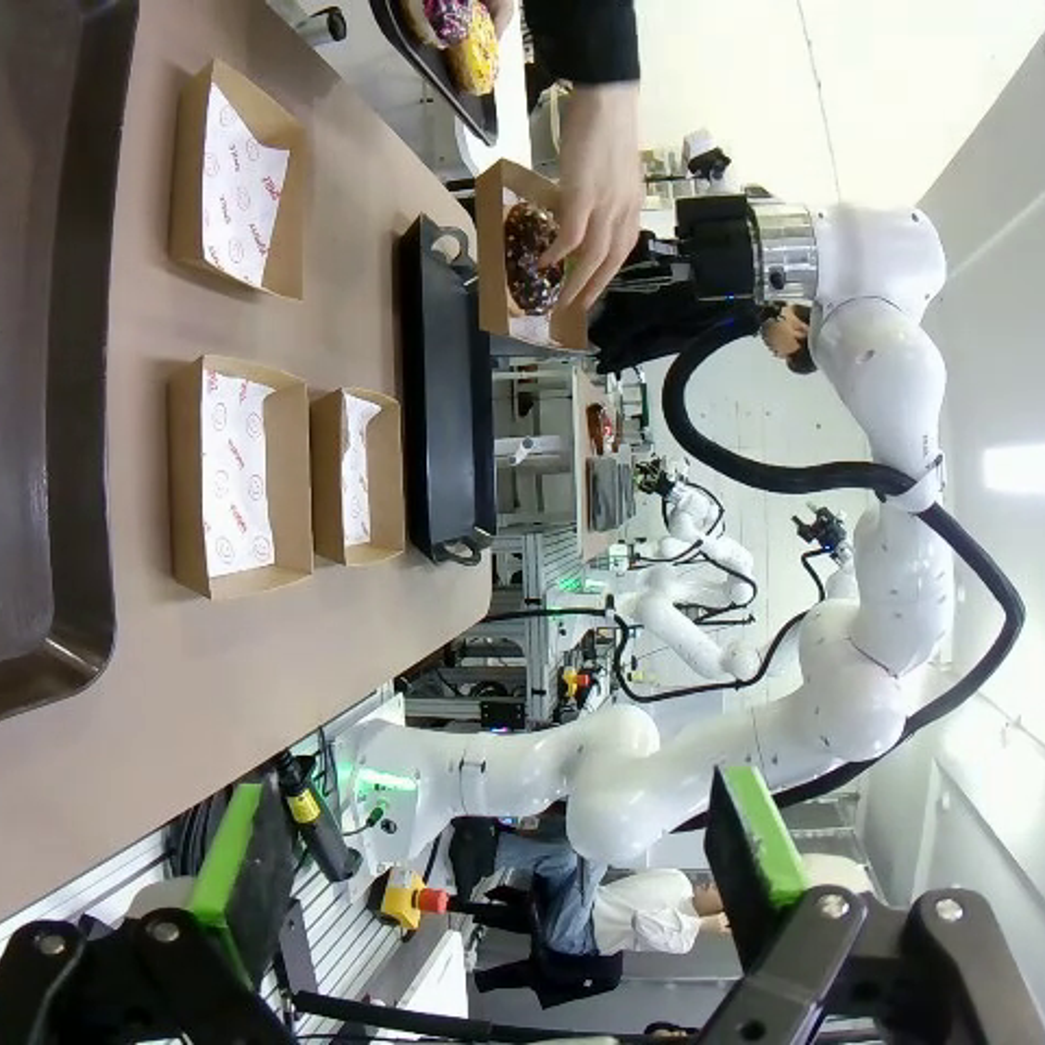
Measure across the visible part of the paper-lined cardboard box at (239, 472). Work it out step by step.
Physical size ≈ 15.7 cm
Endpoints: (236, 359), (243, 594)
Size in the image = sqrt((243 - 236)^2 + (594 - 359)^2) = 235 px
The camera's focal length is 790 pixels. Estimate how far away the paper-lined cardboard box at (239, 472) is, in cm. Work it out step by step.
Distance = focal length * physical size / size in the image = 790 * 15.7 / 235 = 52.8 cm
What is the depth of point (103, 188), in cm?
33.8
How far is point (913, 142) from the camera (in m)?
3.48
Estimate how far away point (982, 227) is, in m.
2.86
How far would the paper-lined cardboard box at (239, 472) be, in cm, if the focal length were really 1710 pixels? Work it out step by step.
Distance = focal length * physical size / size in the image = 1710 * 15.7 / 235 = 114.2 cm
